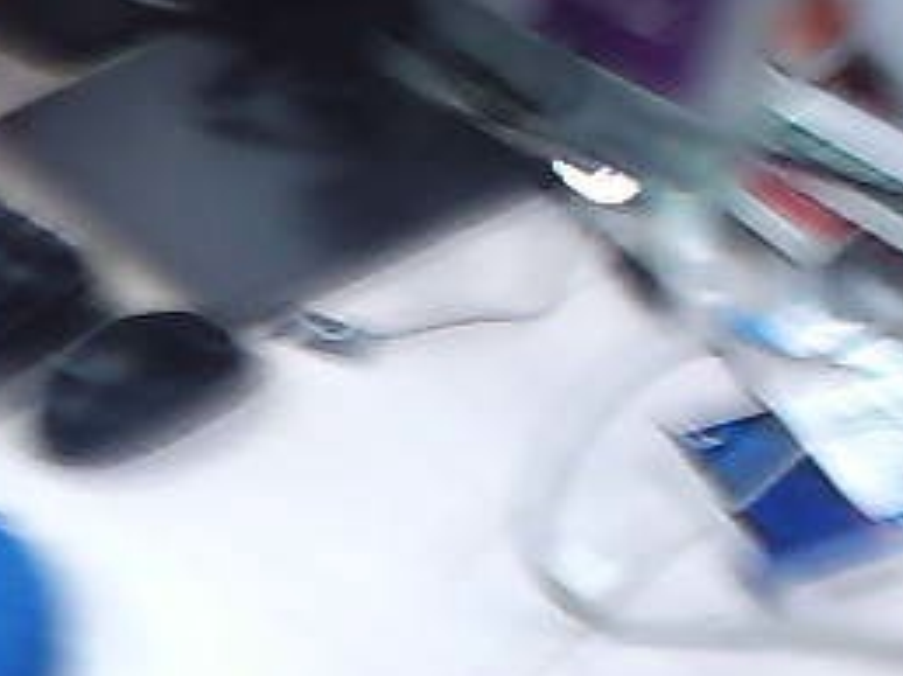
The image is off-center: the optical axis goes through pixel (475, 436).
Can you work out the 3D position of the black mouse relative to the camera? Please use x right, y down, z forward and give the numbers in cm.
-14.5, -2.4, 69.1

